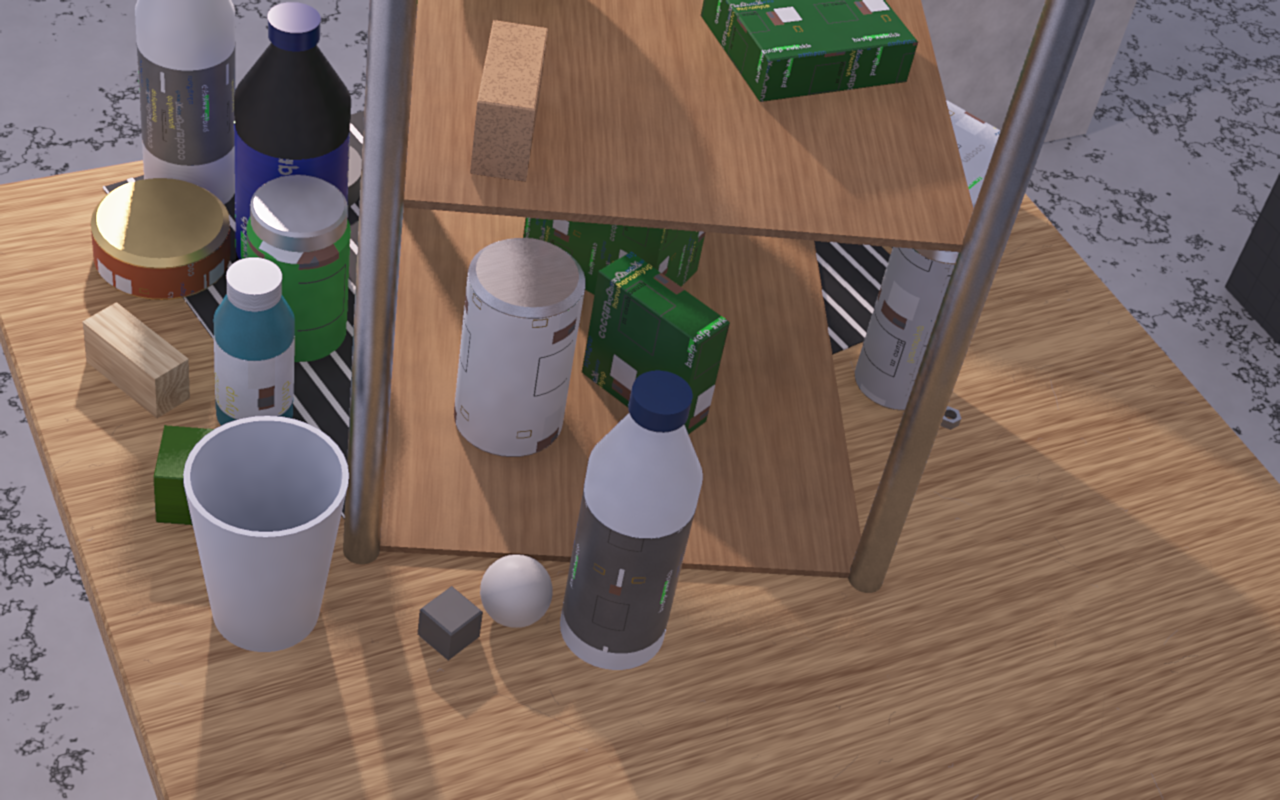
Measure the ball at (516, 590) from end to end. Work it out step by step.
True size ≈ 3.9 cm
Edge pixels: (516, 555), (516, 627)
Size in the image = 627 - 555 = 72 px
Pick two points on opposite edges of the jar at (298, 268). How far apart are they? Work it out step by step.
True size ≈ 11.4 cm
Edge pixels: (298, 175), (298, 361)
Size in the image = 361 - 175 = 186 px
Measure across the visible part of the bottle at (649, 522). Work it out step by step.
True size ≈ 5.7 cm
Edge pixels: (580, 509), (689, 530)
Size in the image = √((689 - 580)² + (530 - 509)²) = 111 px
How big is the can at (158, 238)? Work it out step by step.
True size ≈ 8.3 cm
Edge pixels: (92, 241), (229, 236)
Size in the image = √((229 - 92)² + (241 - 236)²) = 137 px
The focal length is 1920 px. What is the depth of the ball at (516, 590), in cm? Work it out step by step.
Distance = focal length × true size / size in the image = 1920 × 3.9 / 72 = 104.0 cm
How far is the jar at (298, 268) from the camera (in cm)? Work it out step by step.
Distance = focal length × true size / size in the image = 1920 × 11.4 / 186 = 117.7 cm
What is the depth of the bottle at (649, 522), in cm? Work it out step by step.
Distance = focal length × true size / size in the image = 1920 × 5.7 / 111 = 98.6 cm
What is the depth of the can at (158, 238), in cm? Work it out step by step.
Distance = focal length × true size / size in the image = 1920 × 8.3 / 137 = 116.3 cm
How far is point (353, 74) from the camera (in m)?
2.53
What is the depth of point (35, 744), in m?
1.76
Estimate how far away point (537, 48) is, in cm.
92.6
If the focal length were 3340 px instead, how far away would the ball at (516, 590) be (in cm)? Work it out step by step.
Distance = focal length × true size / size in the image = 3340 × 3.9 / 72 = 180.9 cm
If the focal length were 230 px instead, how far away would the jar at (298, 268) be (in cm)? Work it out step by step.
Distance = focal length × true size / size in the image = 230 × 11.4 / 186 = 14.1 cm
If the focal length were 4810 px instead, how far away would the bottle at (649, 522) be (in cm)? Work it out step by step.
Distance = focal length × true size / size in the image = 4810 × 5.7 / 111 = 247.0 cm
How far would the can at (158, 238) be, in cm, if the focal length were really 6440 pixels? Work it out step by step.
Distance = focal length × true size / size in the image = 6440 × 8.3 / 137 = 390.2 cm
